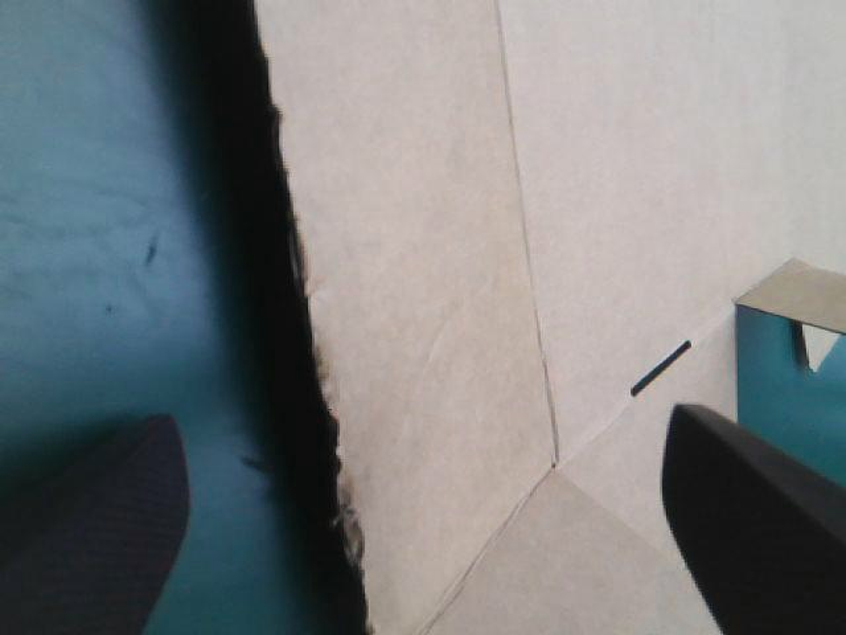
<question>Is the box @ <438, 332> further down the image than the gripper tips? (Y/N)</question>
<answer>N</answer>
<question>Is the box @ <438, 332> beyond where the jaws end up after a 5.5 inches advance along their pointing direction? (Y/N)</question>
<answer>N</answer>
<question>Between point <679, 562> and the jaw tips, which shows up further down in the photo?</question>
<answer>point <679, 562></answer>
